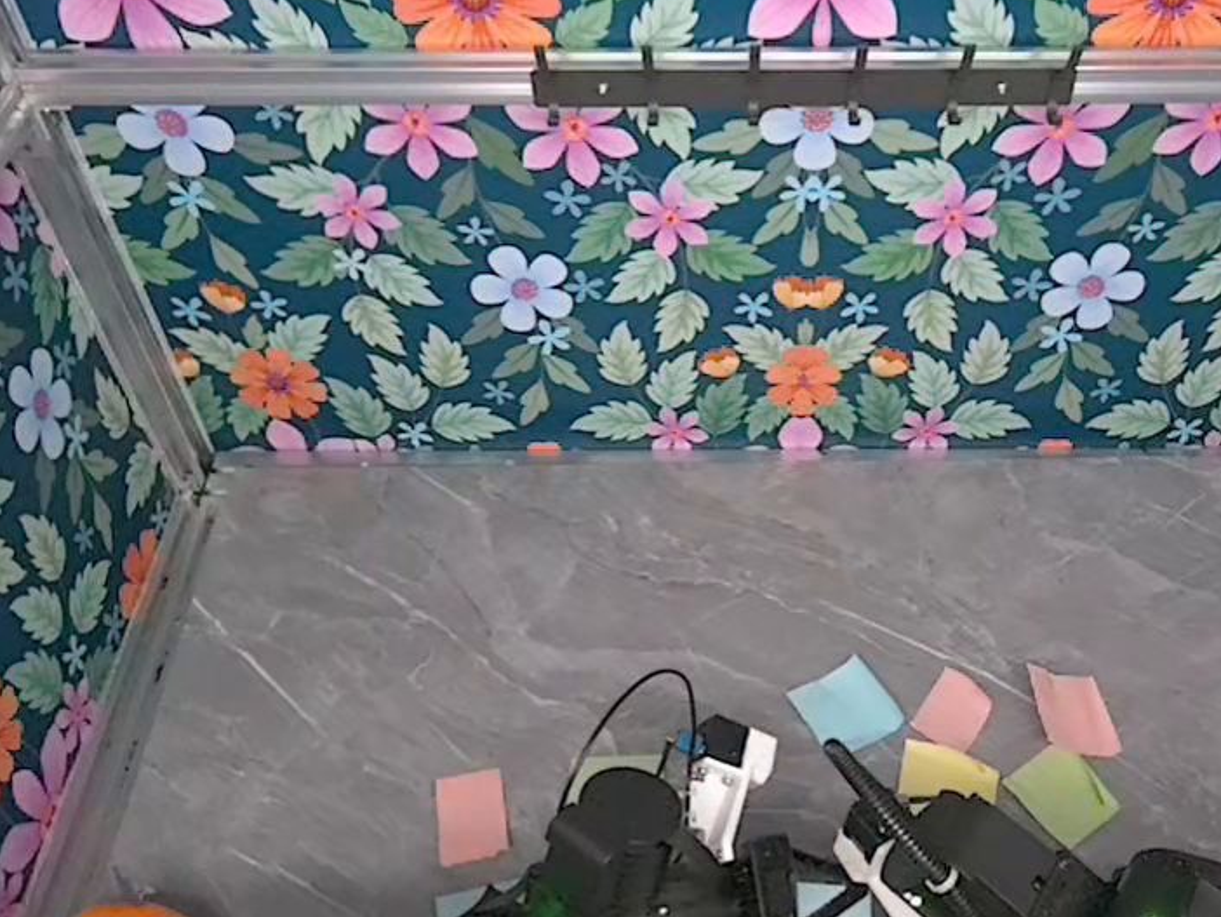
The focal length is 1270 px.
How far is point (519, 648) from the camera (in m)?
1.096
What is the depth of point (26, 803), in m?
1.012
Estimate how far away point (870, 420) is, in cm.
123.0
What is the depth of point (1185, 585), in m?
1.135
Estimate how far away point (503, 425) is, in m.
1.230
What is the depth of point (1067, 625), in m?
1.111
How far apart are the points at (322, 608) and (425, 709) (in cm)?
15.7
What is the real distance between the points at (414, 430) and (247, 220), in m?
0.257
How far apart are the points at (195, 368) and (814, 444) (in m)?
0.588
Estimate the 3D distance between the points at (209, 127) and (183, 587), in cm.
40.8
